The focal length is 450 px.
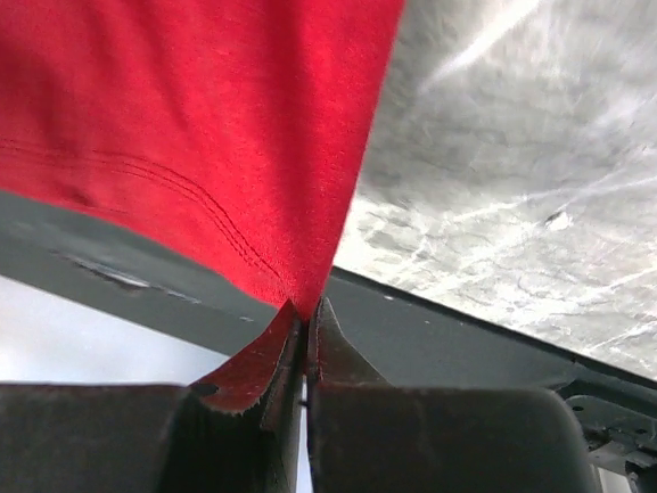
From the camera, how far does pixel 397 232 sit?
0.213 metres

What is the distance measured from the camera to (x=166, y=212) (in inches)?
8.55

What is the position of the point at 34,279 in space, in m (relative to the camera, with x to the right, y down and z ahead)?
(-0.205, 0.023, 0.308)

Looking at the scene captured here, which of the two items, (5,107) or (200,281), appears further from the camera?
(200,281)

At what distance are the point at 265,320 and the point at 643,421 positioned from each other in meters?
0.228

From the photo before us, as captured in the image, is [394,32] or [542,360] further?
[542,360]

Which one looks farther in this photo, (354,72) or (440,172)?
(440,172)

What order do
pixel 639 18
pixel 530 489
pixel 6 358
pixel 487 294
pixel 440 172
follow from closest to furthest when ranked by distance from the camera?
pixel 530 489, pixel 639 18, pixel 440 172, pixel 487 294, pixel 6 358

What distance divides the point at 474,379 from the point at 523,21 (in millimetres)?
207

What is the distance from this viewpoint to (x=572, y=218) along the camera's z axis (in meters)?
0.186

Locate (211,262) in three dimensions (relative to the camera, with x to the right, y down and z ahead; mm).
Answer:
(-63, 9, 240)

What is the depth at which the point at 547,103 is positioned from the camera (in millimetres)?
157

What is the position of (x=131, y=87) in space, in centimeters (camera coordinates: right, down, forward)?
(-8.0, -6.5, 18.1)

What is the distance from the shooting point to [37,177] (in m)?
0.218

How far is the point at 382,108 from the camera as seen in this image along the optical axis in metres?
0.173

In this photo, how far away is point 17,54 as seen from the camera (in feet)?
0.606

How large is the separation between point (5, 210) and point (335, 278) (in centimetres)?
20.3

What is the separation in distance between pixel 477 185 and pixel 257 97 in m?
0.095

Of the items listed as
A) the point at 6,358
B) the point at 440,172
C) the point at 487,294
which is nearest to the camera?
the point at 440,172

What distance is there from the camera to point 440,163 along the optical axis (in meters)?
0.183

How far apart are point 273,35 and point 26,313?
33.0 cm

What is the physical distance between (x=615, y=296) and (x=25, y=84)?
0.282 metres

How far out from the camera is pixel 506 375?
0.873ft
